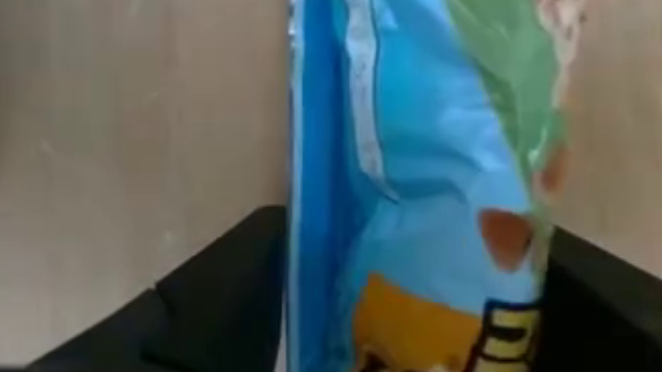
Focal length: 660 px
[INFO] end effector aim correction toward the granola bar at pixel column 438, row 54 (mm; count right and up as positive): (2, 38)
